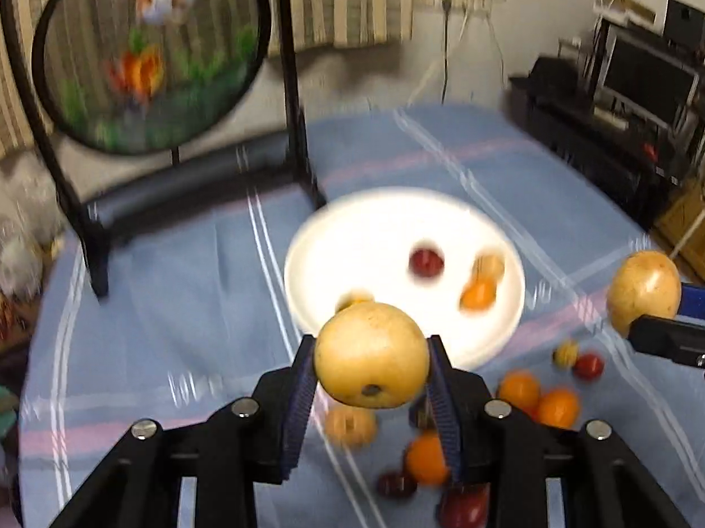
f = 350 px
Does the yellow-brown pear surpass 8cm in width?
no
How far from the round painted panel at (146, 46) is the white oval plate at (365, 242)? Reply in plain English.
Just about 36.3cm.
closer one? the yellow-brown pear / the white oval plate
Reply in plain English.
Pretty sure it's the yellow-brown pear.
